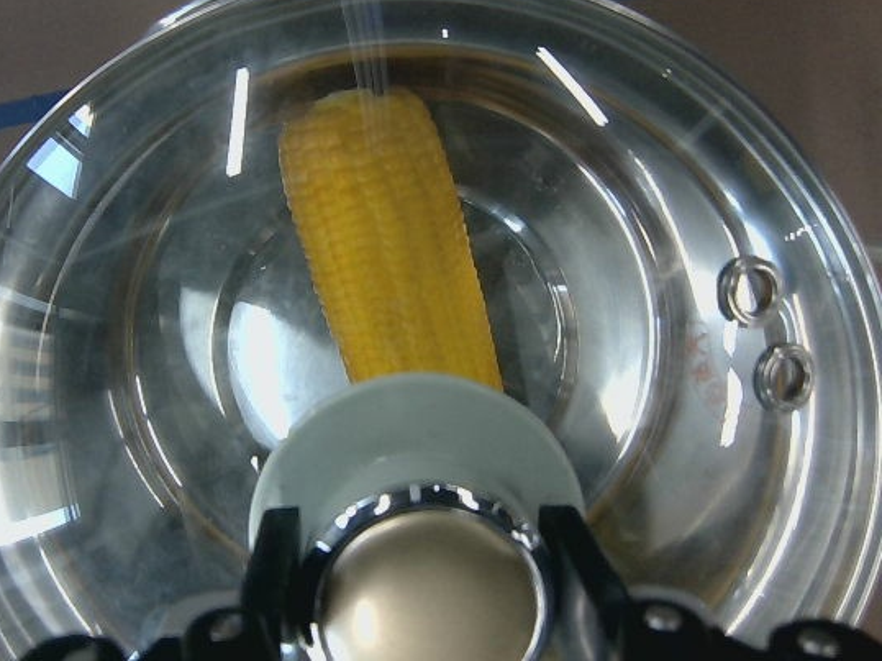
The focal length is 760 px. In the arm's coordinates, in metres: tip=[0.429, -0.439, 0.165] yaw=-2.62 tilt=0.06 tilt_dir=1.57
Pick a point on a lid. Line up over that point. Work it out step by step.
Lid: pixel (125, 348)
Where the gripper would land: (418, 547)
Gap right in the picture: about -0.089 m
Gap up in the picture: about 0.024 m
Picture right, in the arm's axes = (cos(yaw), sin(yaw)) = (cos(-2.62), sin(-2.62)) = (-0.867, -0.498)
Picture up, in the arm's axes = (-sin(yaw), cos(yaw)) = (0.498, -0.867)
Move = gap right * picture right + gap up * picture up = -0.089 * (-0.867, -0.498) + 0.024 * (0.498, -0.867) = (0.089, 0.024) m
Target = tip + move = (0.429, -0.439) + (0.089, 0.024) = (0.518, -0.415) m
Distance to move = sqrt(0.089^2 + 0.024^2) = 0.092 m
Lined up to begin with (within 0.02 m)? 0.092 >= 0.02, so no
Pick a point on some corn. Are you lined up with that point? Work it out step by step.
Corn: pixel (374, 202)
Where the gripper would land: (418, 547)
Gap right in the picture: about -0.010 m
Gap up in the picture: about 0.069 m
Picture right, in the arm's axes = (cos(yaw), sin(yaw)) = (cos(-2.62), sin(-2.62)) = (-0.867, -0.498)
Picture up, in the arm's axes = (-sin(yaw), cos(yaw)) = (0.498, -0.867)
Move = gap right * picture right + gap up * picture up = -0.010 * (-0.867, -0.498) + 0.069 * (0.498, -0.867) = (0.043, -0.055) m
Target = tip + move = (0.429, -0.439) + (0.043, -0.055) = (0.472, -0.494) m
Distance to move = sqrt(0.043^2 + (-0.055)^2) = 0.070 m
Lined up (within 0.02 m)? 0.070 >= 0.02, so no
